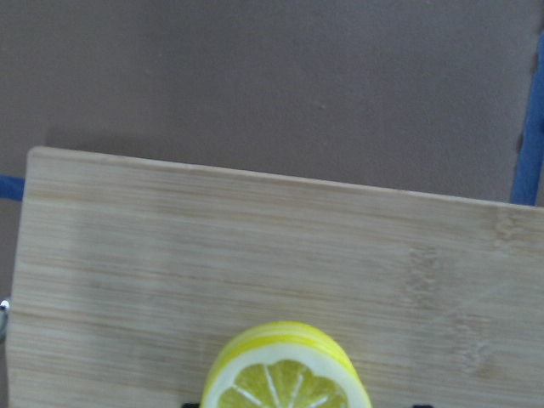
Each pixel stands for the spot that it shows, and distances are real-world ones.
spatial distance the spot at pixel [220, 299] to the spot at pixel [136, 209]: 4.7 cm
range to the spot at pixel [180, 103]: 16.9 cm
camera-to-spot at pixel [209, 223] distance: 14.9 cm
